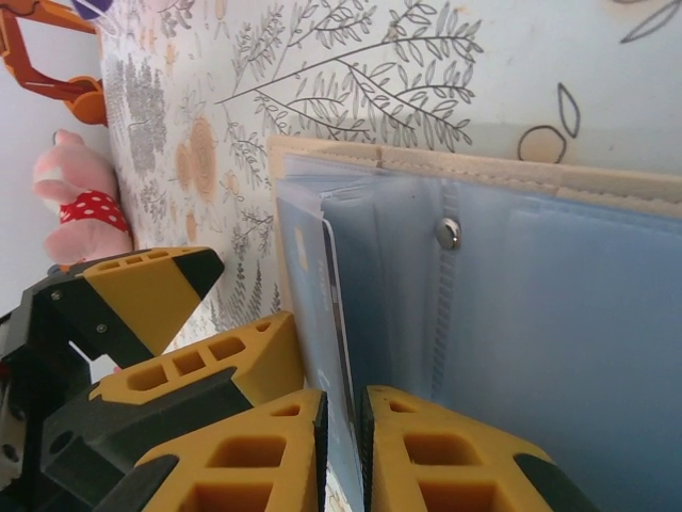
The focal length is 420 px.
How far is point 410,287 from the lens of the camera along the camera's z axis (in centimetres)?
10.1

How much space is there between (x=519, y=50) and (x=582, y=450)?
0.074 meters

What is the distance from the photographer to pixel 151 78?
30.3cm

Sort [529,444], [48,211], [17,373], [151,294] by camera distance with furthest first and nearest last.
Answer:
[48,211]
[151,294]
[17,373]
[529,444]

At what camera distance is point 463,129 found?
89 millimetres

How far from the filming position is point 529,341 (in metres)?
0.081

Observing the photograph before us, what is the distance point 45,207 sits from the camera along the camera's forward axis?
0.560 meters

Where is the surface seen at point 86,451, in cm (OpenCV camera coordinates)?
(-6.2, 4.8, 10.1)

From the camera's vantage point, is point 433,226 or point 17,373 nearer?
point 433,226

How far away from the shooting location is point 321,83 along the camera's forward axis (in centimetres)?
13.0

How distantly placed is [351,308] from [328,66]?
0.074 meters

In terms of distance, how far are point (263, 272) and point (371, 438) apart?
12.0 cm

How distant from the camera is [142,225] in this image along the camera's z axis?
0.416m

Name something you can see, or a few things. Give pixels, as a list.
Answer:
- credit card (309, 320)

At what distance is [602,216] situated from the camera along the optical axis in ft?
0.218

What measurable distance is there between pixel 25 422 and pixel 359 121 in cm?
14.3

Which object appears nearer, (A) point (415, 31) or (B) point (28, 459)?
(A) point (415, 31)

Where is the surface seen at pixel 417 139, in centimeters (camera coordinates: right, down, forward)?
(1.8, -2.8, 10.1)
